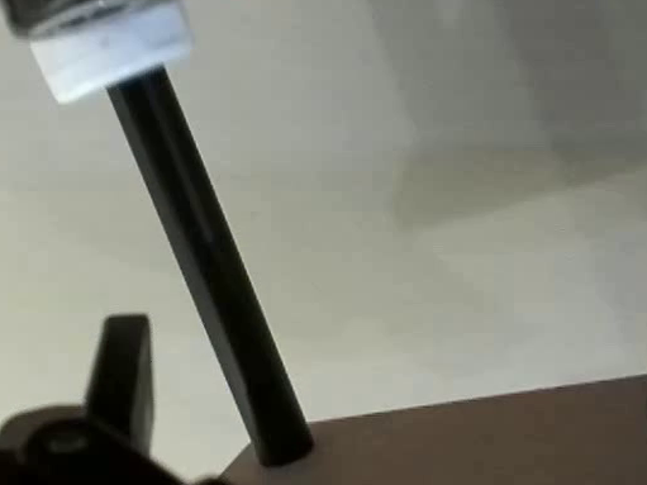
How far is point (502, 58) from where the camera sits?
0.504 m

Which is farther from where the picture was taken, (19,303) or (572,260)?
(19,303)

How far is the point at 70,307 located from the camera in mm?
702

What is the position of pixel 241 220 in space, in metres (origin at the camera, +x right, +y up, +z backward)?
(-0.054, 0.014, -0.595)

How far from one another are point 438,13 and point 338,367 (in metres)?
0.239

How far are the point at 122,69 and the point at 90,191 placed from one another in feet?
1.469

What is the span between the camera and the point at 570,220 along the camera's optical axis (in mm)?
527

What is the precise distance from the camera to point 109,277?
67.7cm

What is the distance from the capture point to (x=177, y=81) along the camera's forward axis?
22.44 inches

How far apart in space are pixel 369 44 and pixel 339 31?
0.061ft

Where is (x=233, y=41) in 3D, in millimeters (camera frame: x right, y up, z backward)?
(-54, 119, -549)

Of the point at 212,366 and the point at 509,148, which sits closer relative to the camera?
the point at 509,148

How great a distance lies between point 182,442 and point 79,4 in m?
0.603

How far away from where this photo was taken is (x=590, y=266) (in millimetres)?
534

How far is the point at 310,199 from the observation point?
57.4cm

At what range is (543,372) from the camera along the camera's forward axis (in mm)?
569

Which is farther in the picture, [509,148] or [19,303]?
[19,303]

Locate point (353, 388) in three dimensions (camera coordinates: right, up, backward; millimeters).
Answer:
(19, -97, -617)

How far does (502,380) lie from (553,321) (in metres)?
0.053

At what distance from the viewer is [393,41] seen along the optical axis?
51.9 centimetres

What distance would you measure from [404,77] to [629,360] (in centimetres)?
20.6
